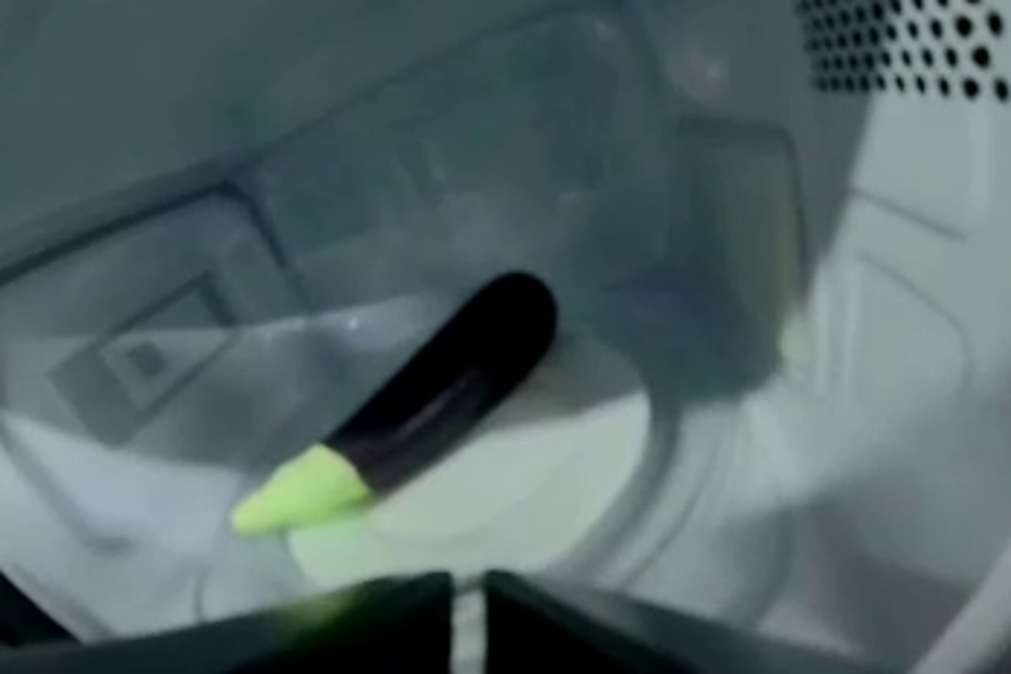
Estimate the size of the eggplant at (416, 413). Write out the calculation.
Real size: about 14.4 cm
Edge pixels: (288, 527), (551, 294)
Size in pixels = sqrt((551 - 288)^2 + (527 - 294)^2) = 351 px
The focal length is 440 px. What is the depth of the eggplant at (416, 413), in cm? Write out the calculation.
Distance from the camera = focal length * real size / size in pixels = 440 * 14.4 / 351 = 18.1 cm
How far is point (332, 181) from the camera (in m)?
0.267
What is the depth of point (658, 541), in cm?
11.2
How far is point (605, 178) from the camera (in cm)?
22.5
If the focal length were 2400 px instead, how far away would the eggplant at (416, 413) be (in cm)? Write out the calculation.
Distance from the camera = focal length * real size / size in pixels = 2400 * 14.4 / 351 = 98.5 cm
